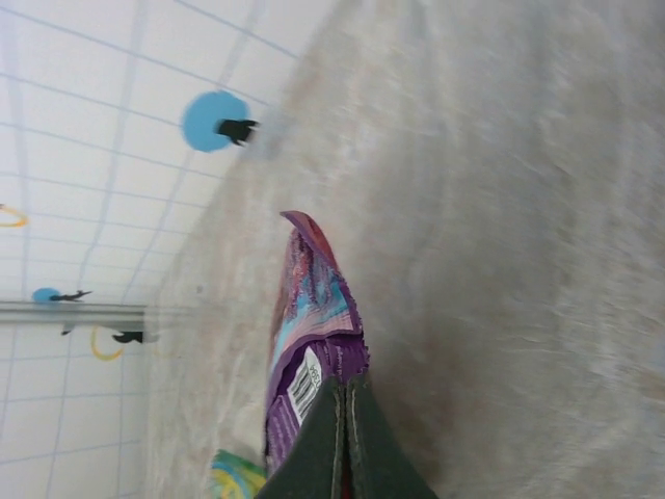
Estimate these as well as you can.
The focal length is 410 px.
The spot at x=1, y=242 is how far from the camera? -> 54.3 centimetres.
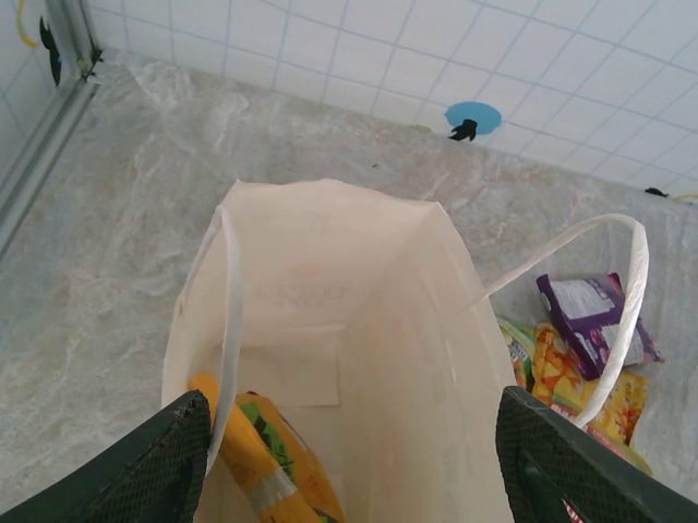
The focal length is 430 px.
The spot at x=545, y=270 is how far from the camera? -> 59.1 centimetres.
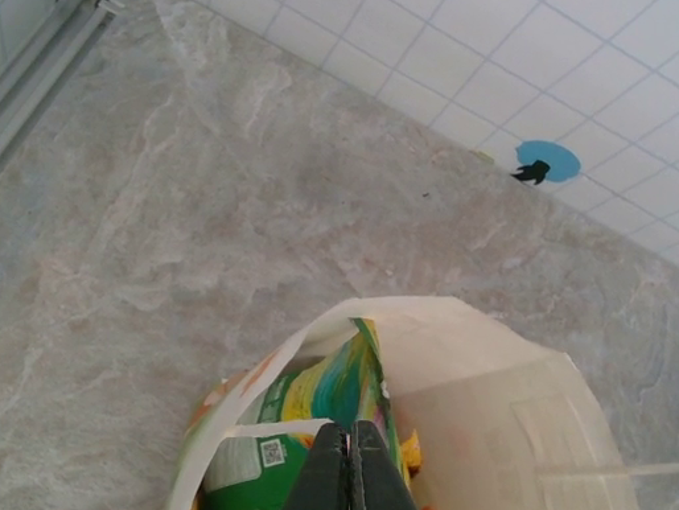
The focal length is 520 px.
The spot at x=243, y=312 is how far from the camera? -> 45.6 centimetres.
